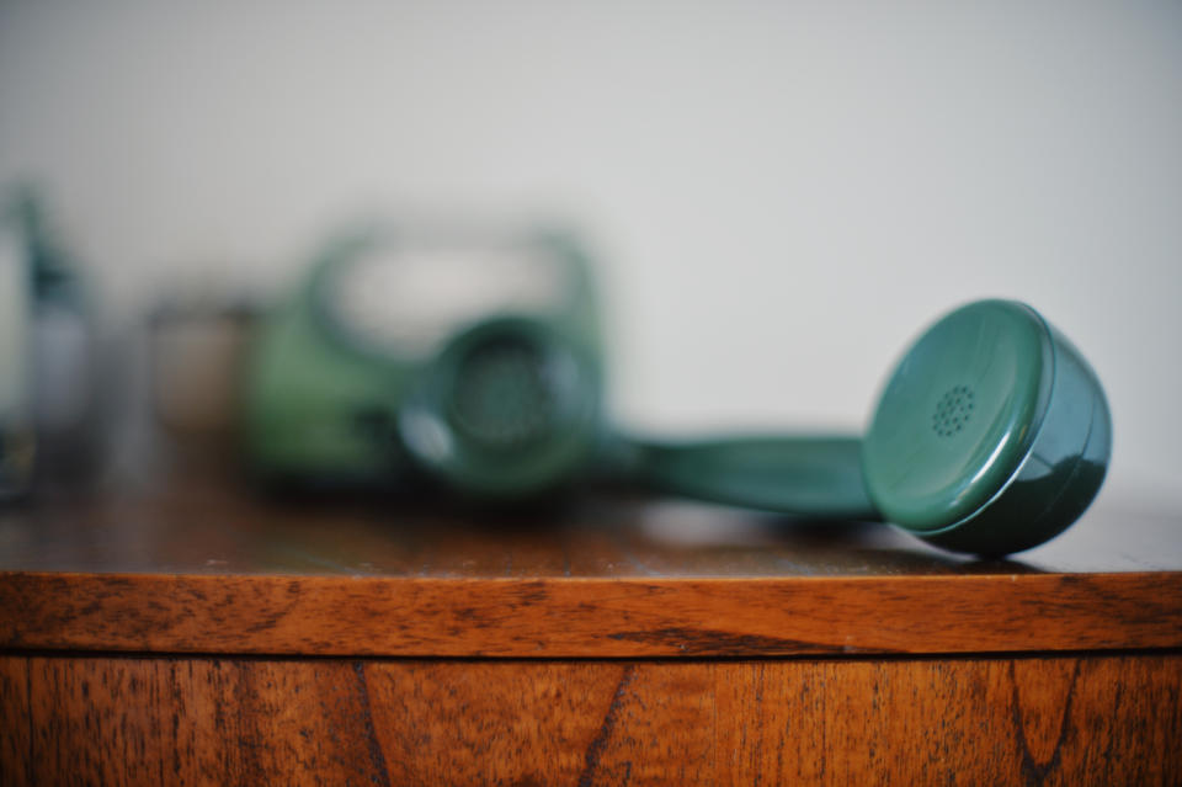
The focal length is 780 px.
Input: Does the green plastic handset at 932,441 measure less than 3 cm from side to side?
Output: nope
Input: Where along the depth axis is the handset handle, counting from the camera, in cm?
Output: 25.5 cm
